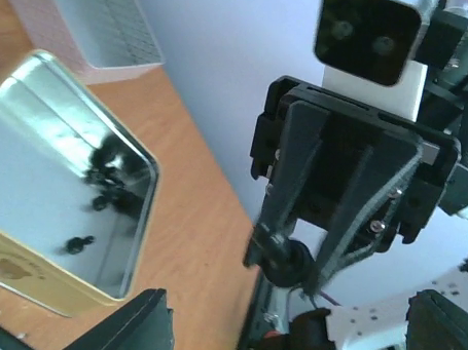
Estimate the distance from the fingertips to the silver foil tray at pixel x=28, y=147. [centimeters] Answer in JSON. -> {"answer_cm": 38.4}
